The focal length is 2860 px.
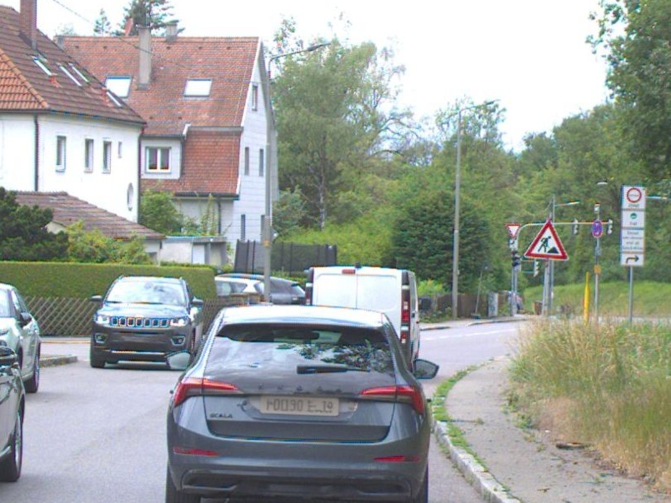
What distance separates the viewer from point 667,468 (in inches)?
935

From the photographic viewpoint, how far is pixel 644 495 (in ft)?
71.5

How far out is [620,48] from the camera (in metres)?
59.8

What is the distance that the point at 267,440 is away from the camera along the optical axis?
17523 millimetres

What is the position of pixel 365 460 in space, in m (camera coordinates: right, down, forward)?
(0.18, 1.28, 17.47)

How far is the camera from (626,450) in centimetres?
2644

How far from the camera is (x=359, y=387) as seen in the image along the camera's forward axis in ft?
57.4

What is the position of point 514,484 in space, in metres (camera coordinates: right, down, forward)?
(1.46, 1.89, 23.25)

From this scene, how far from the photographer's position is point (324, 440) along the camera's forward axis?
17489 mm

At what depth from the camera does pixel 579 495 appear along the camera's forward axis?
21555mm

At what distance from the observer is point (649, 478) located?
2368 cm
